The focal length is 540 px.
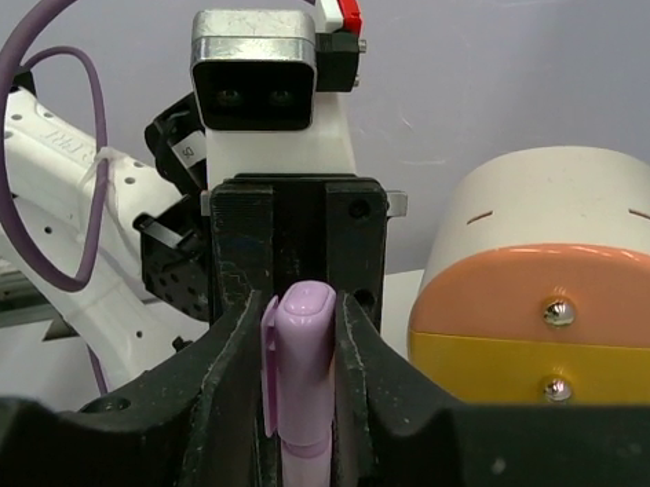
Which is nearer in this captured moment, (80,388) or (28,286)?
(80,388)

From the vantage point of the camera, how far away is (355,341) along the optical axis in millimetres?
107

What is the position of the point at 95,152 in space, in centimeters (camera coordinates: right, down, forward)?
(-15.8, -6.3, 37.0)

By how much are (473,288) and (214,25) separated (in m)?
0.273

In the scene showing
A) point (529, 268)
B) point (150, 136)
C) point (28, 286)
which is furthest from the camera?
point (28, 286)

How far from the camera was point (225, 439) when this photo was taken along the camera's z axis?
0.091 metres

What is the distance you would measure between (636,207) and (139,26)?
56.1cm

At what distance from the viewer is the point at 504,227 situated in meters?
0.389

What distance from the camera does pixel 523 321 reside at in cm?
38.4

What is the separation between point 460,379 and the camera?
1.423 feet

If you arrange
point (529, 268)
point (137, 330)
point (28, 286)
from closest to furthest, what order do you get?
1. point (529, 268)
2. point (137, 330)
3. point (28, 286)

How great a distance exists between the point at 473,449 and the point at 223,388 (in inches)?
2.39

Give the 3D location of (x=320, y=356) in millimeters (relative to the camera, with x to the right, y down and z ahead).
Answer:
(-1, 28, 135)

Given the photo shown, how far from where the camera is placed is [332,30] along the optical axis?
7.59 inches

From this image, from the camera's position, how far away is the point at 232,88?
0.598 feet

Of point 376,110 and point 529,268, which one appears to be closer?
point 529,268

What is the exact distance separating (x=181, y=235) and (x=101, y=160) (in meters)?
0.089

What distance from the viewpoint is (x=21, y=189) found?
1.259ft

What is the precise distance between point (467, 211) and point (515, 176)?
0.050m

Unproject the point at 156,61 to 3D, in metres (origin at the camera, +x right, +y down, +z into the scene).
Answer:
(-0.207, -0.224, 0.659)

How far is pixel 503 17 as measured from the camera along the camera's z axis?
639mm

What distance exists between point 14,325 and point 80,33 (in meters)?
0.506

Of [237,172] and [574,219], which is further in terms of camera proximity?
[574,219]
